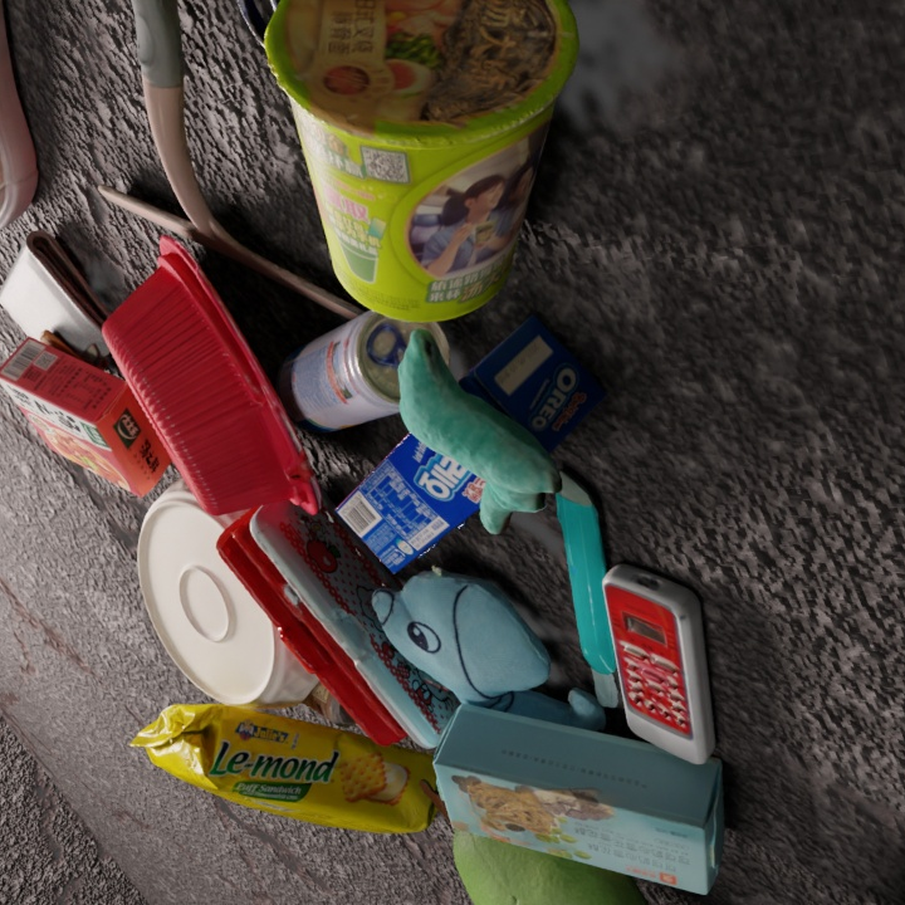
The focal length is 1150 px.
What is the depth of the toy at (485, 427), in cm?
51.7
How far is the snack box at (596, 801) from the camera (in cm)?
71.1
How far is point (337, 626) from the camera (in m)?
0.744
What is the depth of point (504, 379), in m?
0.587
